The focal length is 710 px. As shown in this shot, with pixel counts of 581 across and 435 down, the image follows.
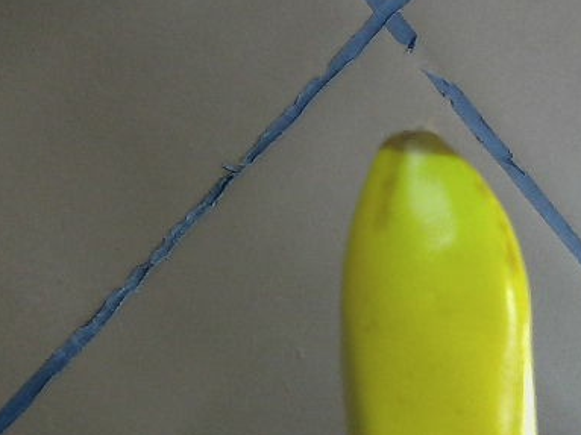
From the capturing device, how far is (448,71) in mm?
371

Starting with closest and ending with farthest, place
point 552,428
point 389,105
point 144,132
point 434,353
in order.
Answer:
1. point 434,353
2. point 144,132
3. point 389,105
4. point 552,428

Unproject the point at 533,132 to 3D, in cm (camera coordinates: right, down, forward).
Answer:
(14.3, -5.0, 40.7)

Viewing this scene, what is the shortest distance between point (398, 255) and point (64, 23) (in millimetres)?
199

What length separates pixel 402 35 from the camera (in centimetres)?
35.3

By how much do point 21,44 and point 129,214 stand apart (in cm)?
9.0

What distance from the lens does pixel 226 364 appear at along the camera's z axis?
0.389m

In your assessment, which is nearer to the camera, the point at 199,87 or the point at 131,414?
the point at 199,87

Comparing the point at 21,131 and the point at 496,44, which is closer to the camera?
the point at 21,131

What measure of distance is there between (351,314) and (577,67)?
303 mm

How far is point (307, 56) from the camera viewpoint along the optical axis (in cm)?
33.9

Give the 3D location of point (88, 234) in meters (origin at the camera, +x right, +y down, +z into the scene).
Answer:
(-0.093, 0.007, 0.334)

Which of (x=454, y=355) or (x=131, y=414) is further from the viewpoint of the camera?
(x=131, y=414)

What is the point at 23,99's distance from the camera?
30.1cm

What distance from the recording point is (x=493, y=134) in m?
0.398

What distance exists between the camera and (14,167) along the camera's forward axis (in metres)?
0.310

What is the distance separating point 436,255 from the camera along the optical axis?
6.44 inches

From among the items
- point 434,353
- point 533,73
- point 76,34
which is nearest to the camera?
point 434,353

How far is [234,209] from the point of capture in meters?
0.356

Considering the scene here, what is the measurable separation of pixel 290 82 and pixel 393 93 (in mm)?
59

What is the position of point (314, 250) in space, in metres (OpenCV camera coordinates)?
(0.013, 0.018, 0.383)

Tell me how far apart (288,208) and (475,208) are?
18.7cm

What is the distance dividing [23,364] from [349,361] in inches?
9.18
